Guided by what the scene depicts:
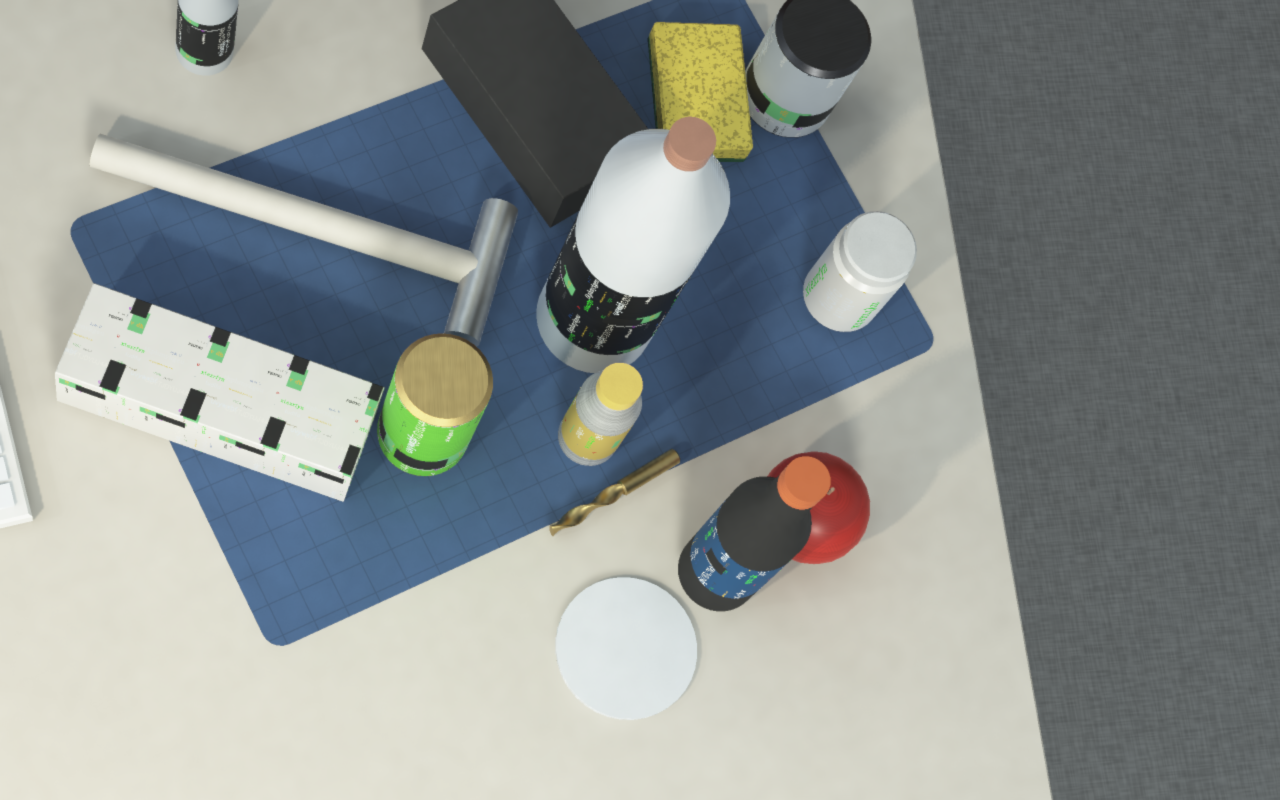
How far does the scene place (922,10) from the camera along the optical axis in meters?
2.648

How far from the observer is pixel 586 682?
5.212 feet

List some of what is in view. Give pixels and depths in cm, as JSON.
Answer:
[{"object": "can", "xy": [434, 404], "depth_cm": 150.5}, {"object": "box", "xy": [532, 95], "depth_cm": 166.9}]

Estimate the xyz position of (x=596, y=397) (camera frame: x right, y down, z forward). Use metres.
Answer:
(-0.030, -0.002, 1.554)

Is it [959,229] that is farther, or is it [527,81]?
[959,229]

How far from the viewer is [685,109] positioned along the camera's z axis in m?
1.726

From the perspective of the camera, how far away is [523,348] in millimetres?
1663

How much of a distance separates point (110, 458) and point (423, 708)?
278 millimetres

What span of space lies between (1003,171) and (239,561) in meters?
1.300

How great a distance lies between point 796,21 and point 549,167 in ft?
0.699

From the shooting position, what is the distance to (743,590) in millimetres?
1573

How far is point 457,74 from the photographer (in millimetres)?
1690

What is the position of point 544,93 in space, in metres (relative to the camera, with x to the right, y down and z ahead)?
(-0.070, -0.226, 1.671)

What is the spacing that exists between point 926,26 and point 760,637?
3.952 ft

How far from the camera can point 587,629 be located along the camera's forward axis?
1.601 meters

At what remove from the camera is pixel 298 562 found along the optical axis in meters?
1.576

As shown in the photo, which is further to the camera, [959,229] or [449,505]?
[959,229]

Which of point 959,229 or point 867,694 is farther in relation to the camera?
point 959,229
